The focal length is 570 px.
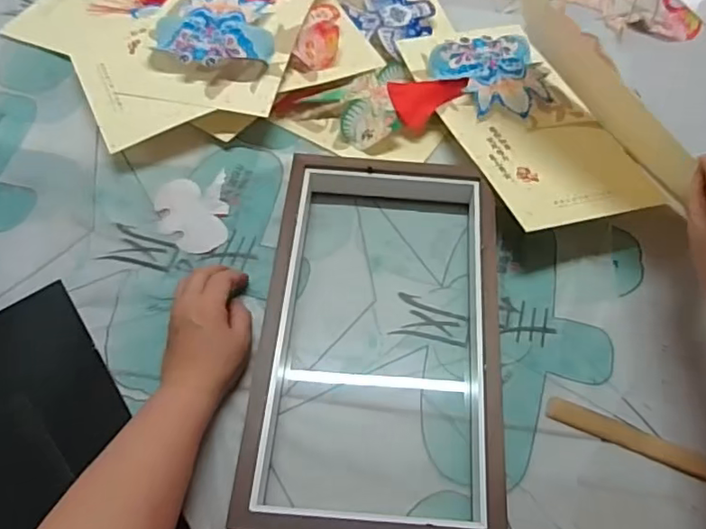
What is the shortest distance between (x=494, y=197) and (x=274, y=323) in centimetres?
24.0

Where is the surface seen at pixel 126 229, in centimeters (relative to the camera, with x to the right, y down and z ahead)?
(-22.8, -3.5, 59.0)

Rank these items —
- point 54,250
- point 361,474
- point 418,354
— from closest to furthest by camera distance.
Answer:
point 361,474, point 418,354, point 54,250

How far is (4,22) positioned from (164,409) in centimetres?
60.1

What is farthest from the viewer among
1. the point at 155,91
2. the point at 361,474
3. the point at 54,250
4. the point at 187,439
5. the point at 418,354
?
the point at 155,91

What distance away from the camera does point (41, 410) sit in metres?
0.492

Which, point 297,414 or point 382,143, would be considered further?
point 382,143

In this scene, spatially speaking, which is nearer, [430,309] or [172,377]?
[172,377]

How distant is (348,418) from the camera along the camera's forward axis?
1.606 ft

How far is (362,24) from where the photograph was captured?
0.723m

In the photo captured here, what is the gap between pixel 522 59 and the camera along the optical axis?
0.699 m

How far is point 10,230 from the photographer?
58.8 centimetres

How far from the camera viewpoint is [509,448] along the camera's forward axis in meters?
0.472

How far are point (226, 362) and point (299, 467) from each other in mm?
105

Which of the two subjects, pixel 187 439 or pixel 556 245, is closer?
pixel 187 439

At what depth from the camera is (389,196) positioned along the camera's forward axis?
0.592 meters

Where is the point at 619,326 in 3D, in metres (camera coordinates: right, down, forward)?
(0.250, 0.058, 0.525)

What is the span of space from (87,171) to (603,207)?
0.530 meters

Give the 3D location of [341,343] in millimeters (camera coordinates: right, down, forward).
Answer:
(-10, 73, 521)

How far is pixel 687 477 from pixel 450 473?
0.195 m

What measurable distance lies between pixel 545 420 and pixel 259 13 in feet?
1.719

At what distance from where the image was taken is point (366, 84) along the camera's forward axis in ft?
2.182

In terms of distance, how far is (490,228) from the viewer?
0.532 meters
